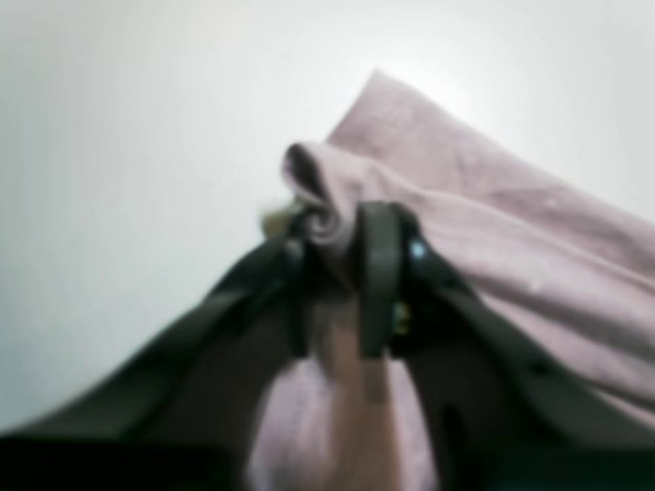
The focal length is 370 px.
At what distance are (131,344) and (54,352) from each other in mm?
24

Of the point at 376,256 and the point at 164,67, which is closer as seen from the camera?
the point at 376,256

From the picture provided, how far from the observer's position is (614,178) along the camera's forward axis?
13.4 cm

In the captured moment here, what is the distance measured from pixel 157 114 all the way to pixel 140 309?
0.067 m

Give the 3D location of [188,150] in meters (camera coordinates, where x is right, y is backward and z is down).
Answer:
(-0.048, -0.130, -0.033)

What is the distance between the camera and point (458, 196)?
0.128 metres

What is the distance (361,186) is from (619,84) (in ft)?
0.368

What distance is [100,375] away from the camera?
0.122m

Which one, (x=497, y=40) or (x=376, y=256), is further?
(x=497, y=40)

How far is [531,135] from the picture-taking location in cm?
13.4

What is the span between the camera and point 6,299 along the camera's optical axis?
123 mm

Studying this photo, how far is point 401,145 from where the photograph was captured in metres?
0.129

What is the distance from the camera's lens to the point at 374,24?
0.450ft

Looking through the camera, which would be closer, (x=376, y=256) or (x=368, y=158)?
(x=376, y=256)

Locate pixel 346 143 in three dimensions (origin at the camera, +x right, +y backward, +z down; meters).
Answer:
(0.007, -0.130, -0.036)

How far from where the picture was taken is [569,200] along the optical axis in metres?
0.129

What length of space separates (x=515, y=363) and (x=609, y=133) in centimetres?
12.5

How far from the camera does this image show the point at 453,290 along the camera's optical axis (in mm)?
83

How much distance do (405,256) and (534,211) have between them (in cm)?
6.7

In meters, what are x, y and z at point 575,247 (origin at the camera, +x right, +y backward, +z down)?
(0.089, -0.128, 0.001)

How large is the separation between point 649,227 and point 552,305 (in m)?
0.050
